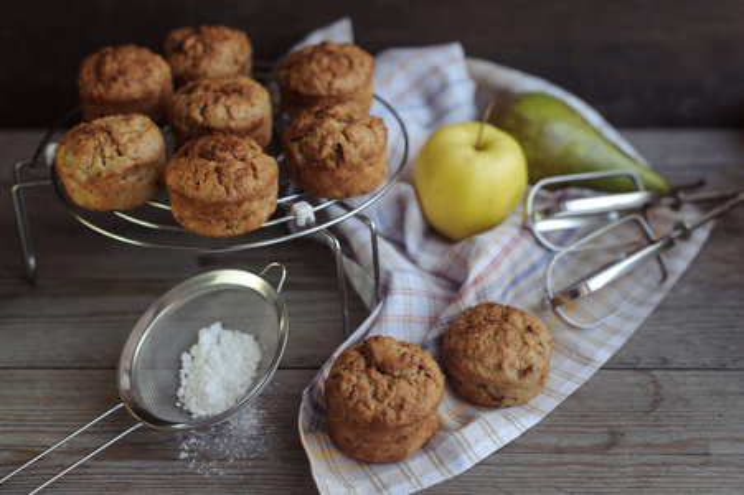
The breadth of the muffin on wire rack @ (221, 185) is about 6.1 cm.
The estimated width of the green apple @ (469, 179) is 7.6 cm.
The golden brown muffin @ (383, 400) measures 6.6 cm across.
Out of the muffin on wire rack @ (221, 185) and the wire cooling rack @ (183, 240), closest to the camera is the muffin on wire rack.
